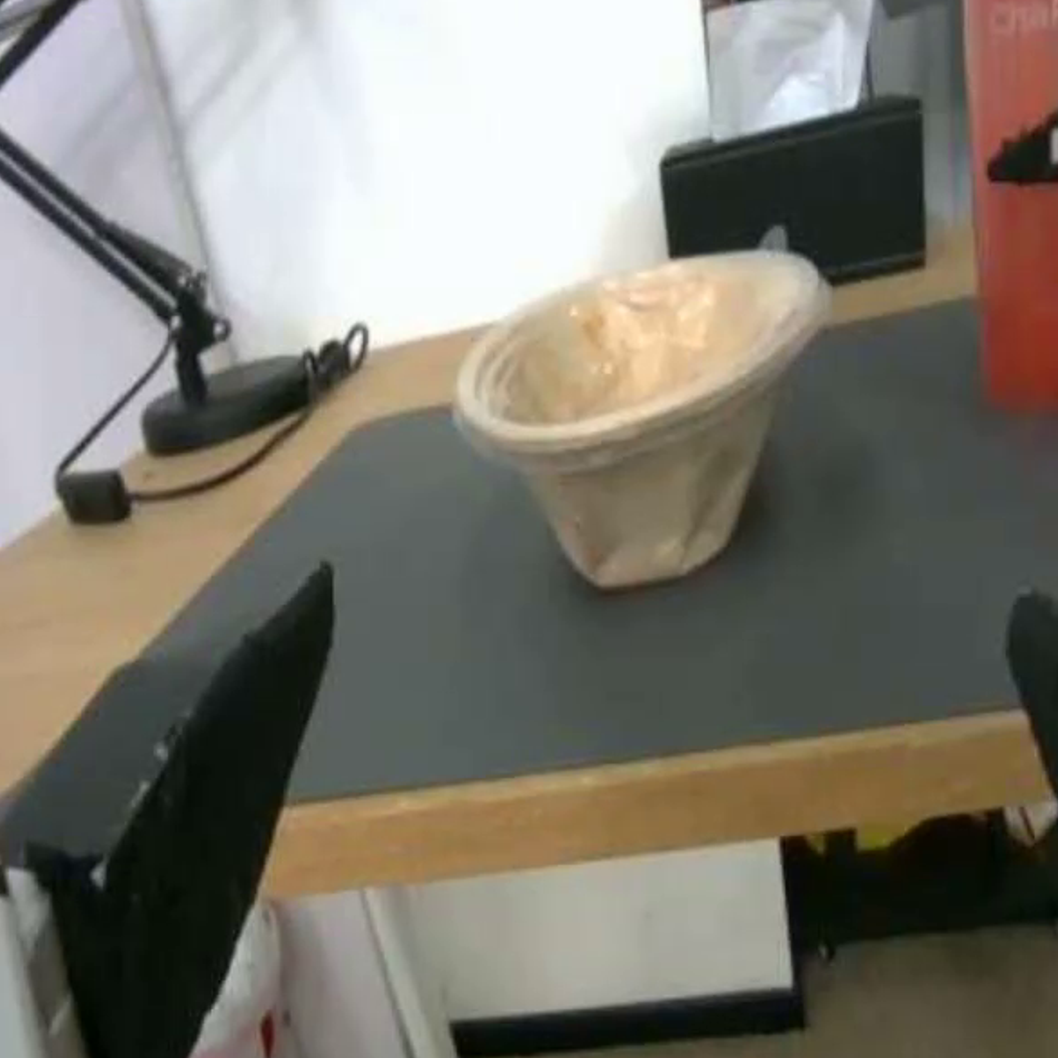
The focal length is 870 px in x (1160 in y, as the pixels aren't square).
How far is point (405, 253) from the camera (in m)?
0.88
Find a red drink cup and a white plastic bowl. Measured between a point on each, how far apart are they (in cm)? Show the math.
Red drink cup: pixel (1049, 35), depth ≈ 34.3 cm
White plastic bowl: pixel (658, 454), depth ≈ 29.8 cm
Difference in the image plane ≈ 20.8 cm
Depth difference = 34.3 − 29.8 = 4.5 cm
Distance = √(difference in the image plane² + depth difference²) = √(20.8² + 4.5²) = 21.3 cm
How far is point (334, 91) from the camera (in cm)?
83.8
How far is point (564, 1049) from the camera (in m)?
1.24
